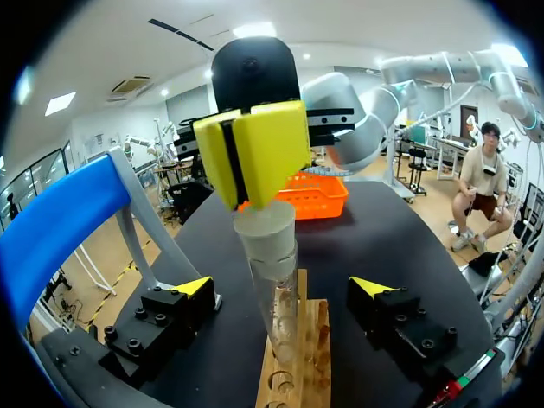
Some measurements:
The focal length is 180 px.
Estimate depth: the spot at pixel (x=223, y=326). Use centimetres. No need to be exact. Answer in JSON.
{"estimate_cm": 23}
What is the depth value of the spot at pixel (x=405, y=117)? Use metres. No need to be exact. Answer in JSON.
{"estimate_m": 4.07}
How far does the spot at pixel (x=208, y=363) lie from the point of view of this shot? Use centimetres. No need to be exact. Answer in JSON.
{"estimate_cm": 17}
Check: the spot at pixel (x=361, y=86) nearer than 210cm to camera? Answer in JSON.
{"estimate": false}
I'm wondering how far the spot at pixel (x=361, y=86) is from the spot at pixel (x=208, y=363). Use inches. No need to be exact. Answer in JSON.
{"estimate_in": 233}
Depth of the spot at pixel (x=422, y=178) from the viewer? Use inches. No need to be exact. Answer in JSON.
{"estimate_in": 100}
